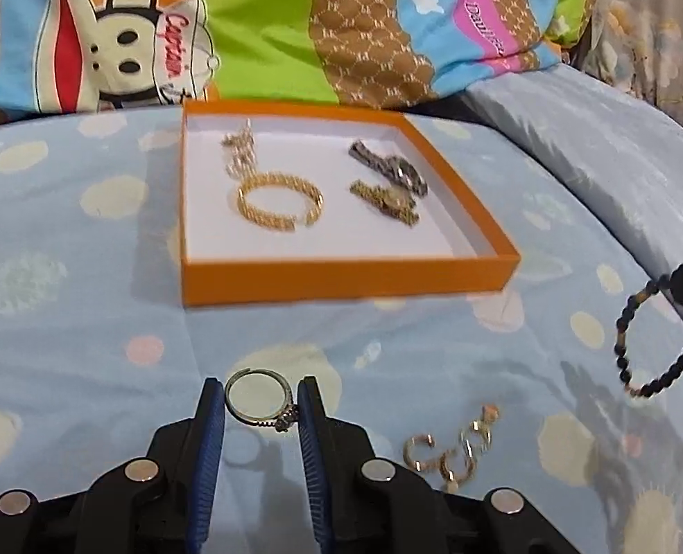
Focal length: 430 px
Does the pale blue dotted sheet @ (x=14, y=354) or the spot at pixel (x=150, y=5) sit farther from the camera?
the spot at pixel (x=150, y=5)
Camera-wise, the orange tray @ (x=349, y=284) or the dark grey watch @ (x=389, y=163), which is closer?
the orange tray
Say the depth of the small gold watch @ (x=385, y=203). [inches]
about 12.4 in
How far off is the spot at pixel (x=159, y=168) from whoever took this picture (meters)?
about 0.296 m
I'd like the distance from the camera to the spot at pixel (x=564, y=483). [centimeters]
about 18.8 cm
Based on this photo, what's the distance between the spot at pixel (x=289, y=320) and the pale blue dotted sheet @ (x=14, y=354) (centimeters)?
about 14.6 cm
